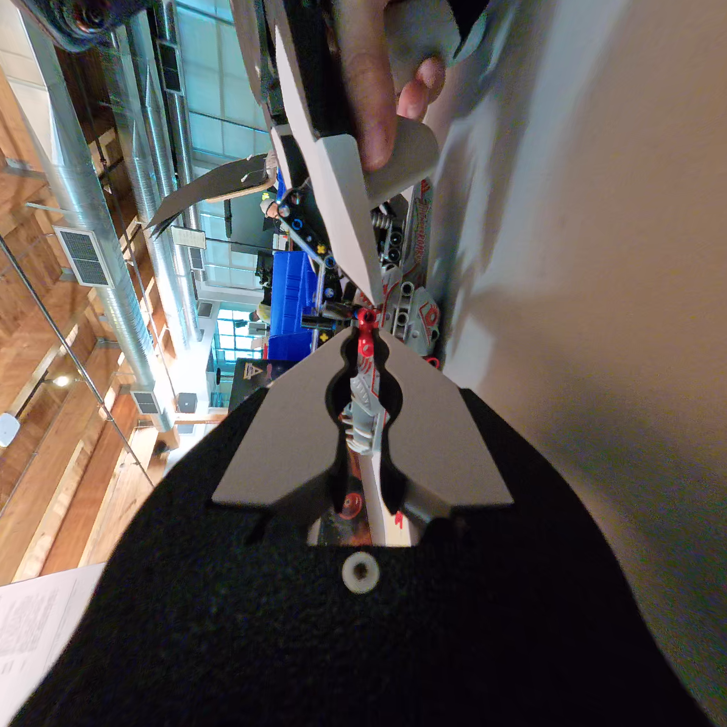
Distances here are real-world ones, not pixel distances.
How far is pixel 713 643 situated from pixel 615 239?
0.341ft

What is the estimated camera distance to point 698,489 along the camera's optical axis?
0.072 meters

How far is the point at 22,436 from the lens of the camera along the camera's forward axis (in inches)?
136.54

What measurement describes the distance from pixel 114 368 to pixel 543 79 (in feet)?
19.712

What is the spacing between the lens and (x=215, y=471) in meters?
0.071

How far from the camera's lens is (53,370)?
369.6cm

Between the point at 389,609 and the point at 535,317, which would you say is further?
the point at 535,317

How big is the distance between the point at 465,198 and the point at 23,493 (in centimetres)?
523.9

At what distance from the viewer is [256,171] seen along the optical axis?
1000mm

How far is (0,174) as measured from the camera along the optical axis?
2914 mm

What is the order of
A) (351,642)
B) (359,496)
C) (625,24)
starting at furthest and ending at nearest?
(359,496) → (625,24) → (351,642)

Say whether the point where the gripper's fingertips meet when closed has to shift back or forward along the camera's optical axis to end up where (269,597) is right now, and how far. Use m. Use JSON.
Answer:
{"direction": "back", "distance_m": 0.106}

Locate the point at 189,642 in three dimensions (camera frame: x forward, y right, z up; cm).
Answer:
(4.3, -2.4, -3.9)

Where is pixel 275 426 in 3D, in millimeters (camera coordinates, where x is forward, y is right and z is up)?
(83, -24, -17)

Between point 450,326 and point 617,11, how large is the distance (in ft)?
0.409

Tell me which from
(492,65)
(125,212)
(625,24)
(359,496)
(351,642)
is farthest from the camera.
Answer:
(125,212)

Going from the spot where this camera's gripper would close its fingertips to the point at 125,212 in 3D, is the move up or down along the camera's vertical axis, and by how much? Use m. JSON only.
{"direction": "up", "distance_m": 2.254}

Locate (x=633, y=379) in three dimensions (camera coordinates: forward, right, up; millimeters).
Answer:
(86, 76, -5)

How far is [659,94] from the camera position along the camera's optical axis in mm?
84

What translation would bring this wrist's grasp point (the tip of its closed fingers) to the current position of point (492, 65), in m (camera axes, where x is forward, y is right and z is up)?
(0.001, 0.065, 0.136)

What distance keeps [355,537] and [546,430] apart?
228 millimetres

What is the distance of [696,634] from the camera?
0.233 ft

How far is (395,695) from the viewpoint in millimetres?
38

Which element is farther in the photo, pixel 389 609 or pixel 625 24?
pixel 625 24

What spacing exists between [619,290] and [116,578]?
0.138 m

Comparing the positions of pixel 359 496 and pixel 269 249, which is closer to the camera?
pixel 359 496

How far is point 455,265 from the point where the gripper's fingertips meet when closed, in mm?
71
